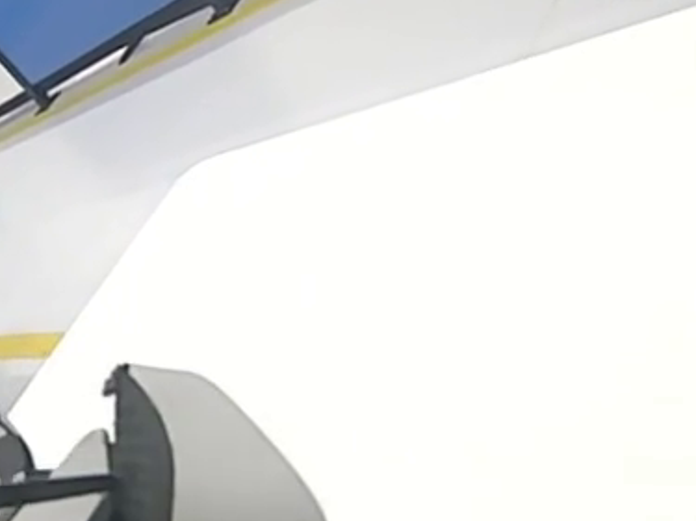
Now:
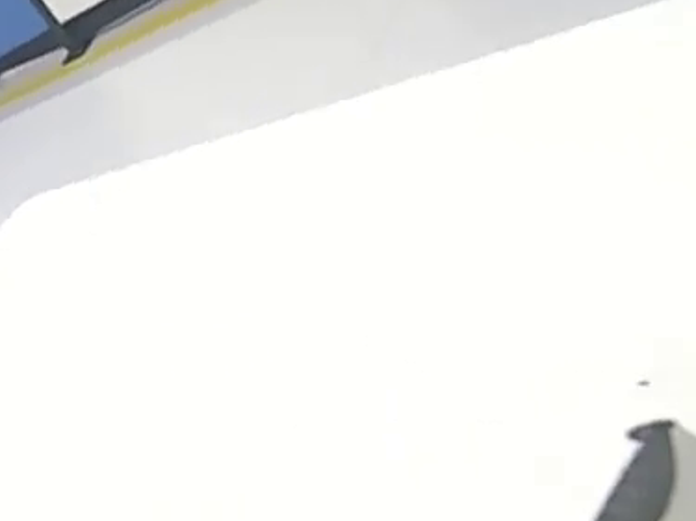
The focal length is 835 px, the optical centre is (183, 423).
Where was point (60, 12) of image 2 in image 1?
out of view
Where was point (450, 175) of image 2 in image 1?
out of view
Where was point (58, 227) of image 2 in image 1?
[238, 191]
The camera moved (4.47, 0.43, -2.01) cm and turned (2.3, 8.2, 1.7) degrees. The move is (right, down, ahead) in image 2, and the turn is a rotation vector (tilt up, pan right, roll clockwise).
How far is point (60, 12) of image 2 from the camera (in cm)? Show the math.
In image 1: out of view, so can't triangulate
Depth by eye ≈ 314.3 cm
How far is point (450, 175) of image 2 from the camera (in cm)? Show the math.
In image 1: out of view, so can't triangulate
Depth by eye ≈ 39.6 cm
